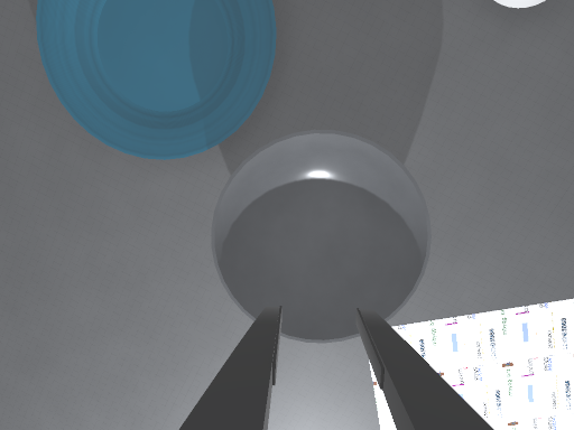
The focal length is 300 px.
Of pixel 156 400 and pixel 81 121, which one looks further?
pixel 156 400

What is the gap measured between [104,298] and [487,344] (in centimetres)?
43.1

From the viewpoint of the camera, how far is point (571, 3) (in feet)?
0.921

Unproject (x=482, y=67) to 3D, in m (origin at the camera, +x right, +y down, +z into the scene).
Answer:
(0.188, -0.141, 0.292)

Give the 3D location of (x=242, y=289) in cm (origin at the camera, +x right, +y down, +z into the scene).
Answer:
(-4.1, 7.0, 28.5)

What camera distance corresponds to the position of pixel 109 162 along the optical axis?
32.2 centimetres

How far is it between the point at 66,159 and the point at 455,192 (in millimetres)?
408

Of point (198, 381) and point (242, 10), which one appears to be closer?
point (242, 10)

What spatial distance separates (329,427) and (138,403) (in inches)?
9.06

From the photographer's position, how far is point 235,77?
0.294 meters

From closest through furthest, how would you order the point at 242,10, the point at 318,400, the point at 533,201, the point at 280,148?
1. the point at 280,148
2. the point at 242,10
3. the point at 533,201
4. the point at 318,400

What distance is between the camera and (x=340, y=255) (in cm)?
32.3

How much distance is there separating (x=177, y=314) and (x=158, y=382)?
0.092 meters

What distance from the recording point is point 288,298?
0.308 metres

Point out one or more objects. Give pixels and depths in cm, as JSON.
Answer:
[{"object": "plate", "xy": [158, 68], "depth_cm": 30.1}]

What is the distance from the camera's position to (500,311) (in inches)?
12.98

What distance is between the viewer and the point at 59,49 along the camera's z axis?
11.49 inches

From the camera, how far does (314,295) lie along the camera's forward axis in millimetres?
313
